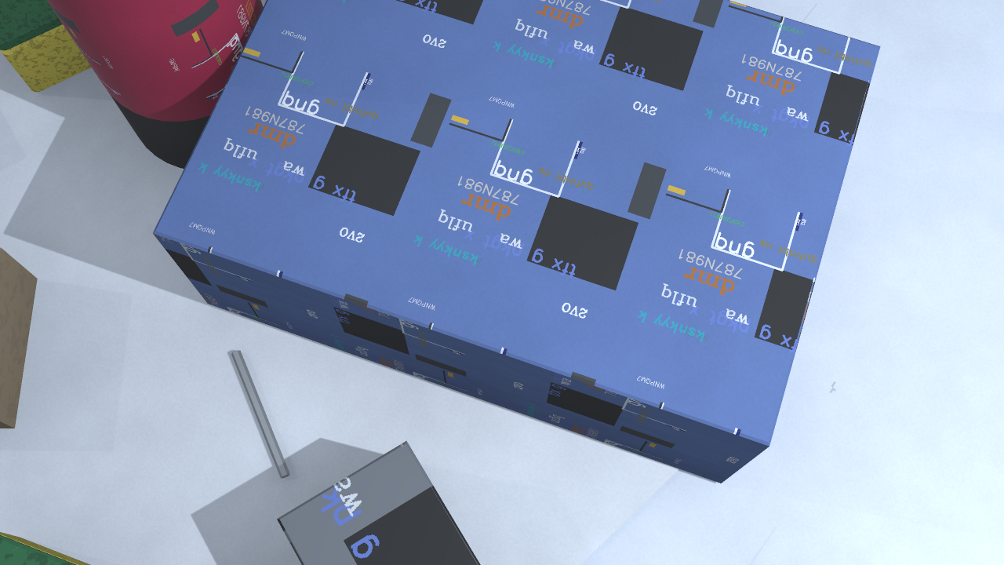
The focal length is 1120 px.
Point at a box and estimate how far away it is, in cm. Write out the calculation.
Pixel: (536, 202)
Endpoints: (223, 88), (817, 270)
Span in pixels = √((817 − 223)² + (270 − 88)²) = 621 px
Physical span ≈ 18.8 cm
Distance from the camera = focal length × physical span ÷ span in pixels = 1120 × 18.8 ÷ 621 = 33.9 cm
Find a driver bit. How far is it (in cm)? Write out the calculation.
Pixel: (260, 414)
Endpoints: (235, 350), (285, 476)
Span in pixels = √((285 − 235)² + (476 − 350)²) = 136 px
Physical span ≈ 4.8 cm
Distance from the camera = focal length × physical span ÷ span in pixels = 1120 × 4.8 ÷ 136 = 39.5 cm
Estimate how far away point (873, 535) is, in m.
0.374
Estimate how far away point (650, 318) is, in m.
0.322
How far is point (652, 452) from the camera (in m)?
0.368
